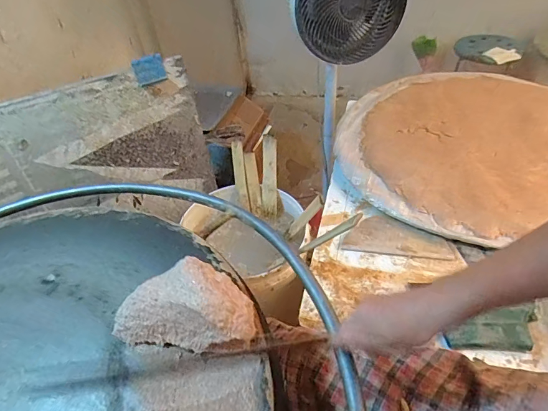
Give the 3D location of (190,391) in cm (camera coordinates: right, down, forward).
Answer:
(-9.0, 19.9, 40.4)

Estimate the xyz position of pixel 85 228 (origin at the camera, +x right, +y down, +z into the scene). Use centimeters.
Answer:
(-30.0, 3.7, 59.6)

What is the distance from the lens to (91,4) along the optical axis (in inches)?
47.52

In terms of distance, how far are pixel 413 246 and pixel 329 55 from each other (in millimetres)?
560

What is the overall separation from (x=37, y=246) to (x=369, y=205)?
2.112 feet

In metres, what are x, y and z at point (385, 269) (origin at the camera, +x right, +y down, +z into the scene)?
(0.216, 0.124, 0.741)

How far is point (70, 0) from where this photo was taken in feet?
3.78

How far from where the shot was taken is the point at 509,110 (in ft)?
3.25

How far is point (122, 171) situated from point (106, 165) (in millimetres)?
42

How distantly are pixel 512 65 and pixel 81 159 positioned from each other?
1887 mm

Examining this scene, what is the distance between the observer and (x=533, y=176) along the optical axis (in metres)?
0.83

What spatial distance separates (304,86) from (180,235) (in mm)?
2216

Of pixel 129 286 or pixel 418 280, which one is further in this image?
pixel 418 280

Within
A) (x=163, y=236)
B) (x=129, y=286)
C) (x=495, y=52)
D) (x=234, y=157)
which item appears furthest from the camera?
(x=495, y=52)

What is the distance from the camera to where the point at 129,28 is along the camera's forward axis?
1.34 meters

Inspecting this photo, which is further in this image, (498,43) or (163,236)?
(498,43)

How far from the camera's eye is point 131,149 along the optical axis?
91.5 cm

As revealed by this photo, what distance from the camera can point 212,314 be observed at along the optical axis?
41.5 cm

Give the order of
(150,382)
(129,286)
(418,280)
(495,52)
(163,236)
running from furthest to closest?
1. (495,52)
2. (418,280)
3. (163,236)
4. (129,286)
5. (150,382)

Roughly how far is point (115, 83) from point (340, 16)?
22.75 inches

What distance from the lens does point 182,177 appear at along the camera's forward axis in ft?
3.31

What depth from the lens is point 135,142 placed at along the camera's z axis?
913mm

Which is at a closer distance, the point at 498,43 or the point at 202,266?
the point at 202,266
